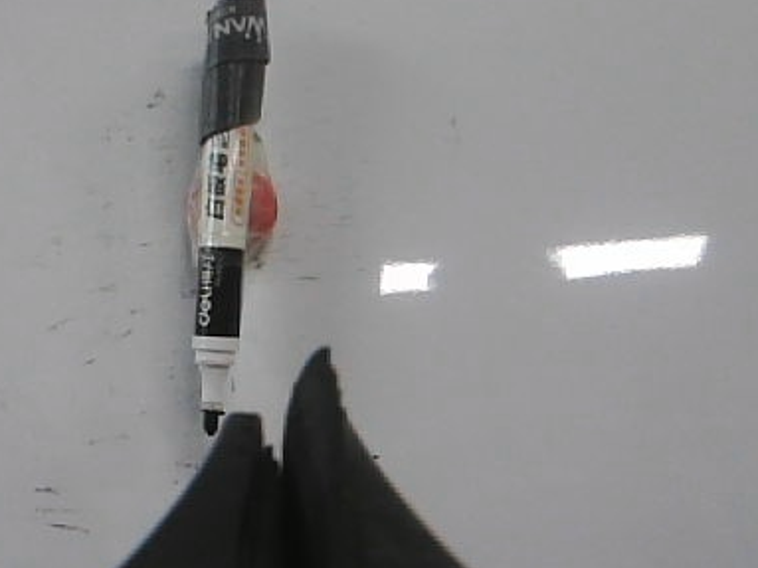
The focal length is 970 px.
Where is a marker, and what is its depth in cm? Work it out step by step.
Position in the image: (238, 54)
Edges: (199, 213), (249, 216)
Span in the image = sqrt((249 - 199)^2 + (216 - 213)^2) = 50 px
Actual span: about 1.6 cm
Distance = focal length * actual span / span in the image = 970 * 1.6 / 50 = 31.0 cm
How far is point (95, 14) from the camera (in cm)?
33.8
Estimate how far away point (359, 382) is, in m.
0.32
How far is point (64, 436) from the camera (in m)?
0.33
